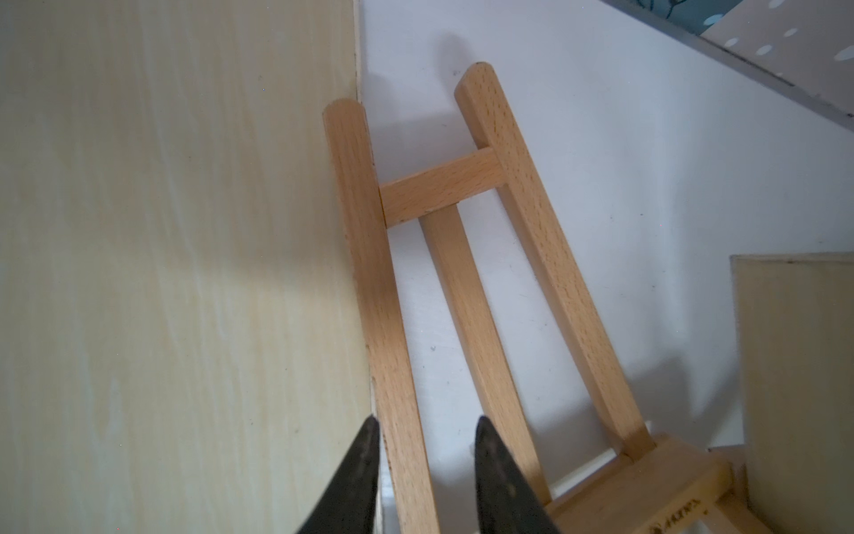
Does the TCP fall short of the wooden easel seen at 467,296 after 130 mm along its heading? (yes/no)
No

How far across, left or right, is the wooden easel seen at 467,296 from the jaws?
Right 23 mm

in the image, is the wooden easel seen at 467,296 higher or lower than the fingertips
Higher

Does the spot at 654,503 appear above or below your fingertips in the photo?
Below

